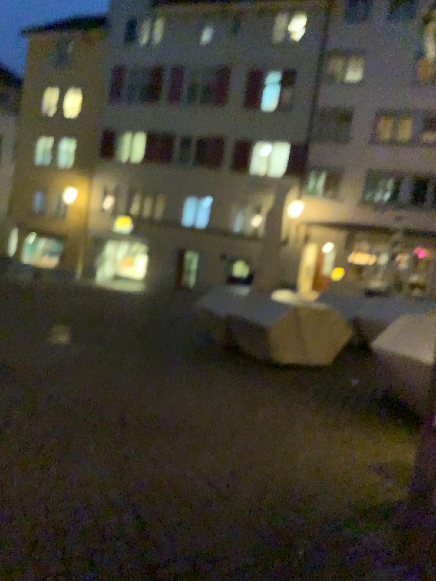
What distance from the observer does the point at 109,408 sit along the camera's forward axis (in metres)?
3.82

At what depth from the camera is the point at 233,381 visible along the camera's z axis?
4902 millimetres

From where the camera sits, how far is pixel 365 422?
4.05 m

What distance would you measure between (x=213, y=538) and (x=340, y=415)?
2208 mm

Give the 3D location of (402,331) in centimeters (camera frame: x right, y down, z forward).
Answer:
(178, 45, 473)

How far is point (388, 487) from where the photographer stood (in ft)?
9.55

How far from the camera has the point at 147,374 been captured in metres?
4.83

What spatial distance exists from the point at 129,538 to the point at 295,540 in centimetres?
77

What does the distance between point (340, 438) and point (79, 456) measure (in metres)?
1.88

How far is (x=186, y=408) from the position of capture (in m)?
3.97

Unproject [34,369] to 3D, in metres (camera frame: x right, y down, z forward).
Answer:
(-1.73, 0.81, 4.66)

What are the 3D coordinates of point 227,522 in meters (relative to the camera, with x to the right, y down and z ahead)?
(0.05, 1.16, 2.39)

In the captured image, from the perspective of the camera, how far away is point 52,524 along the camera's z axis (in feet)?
7.27

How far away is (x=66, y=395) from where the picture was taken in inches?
160

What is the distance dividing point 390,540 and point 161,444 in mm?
1483

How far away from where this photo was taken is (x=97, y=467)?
9.23 ft
